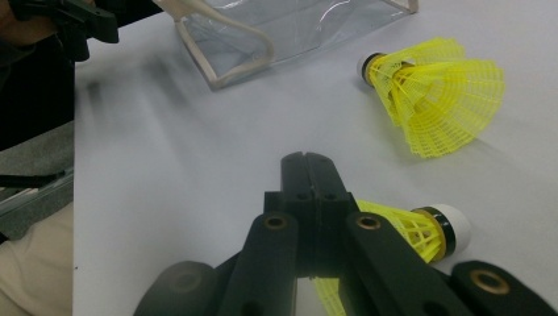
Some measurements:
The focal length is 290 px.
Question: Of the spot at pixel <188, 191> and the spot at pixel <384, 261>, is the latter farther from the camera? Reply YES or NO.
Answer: NO

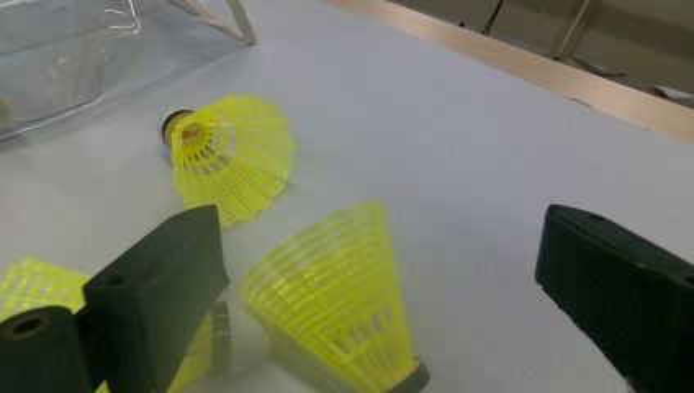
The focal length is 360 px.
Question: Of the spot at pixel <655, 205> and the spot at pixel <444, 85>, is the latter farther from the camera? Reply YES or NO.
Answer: YES

